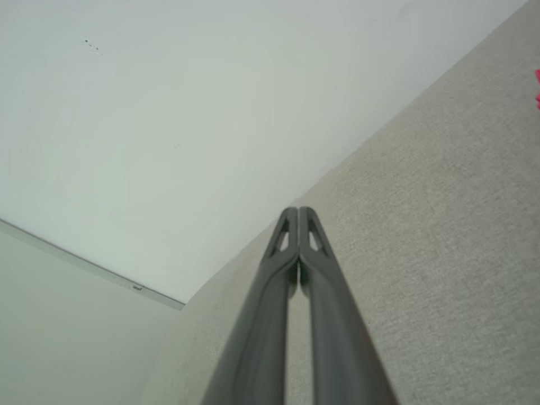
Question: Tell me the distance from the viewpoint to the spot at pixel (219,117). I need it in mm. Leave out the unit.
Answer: 654

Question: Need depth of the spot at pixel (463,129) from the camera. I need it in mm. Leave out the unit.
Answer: 259

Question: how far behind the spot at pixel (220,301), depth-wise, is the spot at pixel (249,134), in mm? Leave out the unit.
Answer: 130

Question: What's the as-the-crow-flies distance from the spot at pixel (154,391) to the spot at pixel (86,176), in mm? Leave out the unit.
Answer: 602

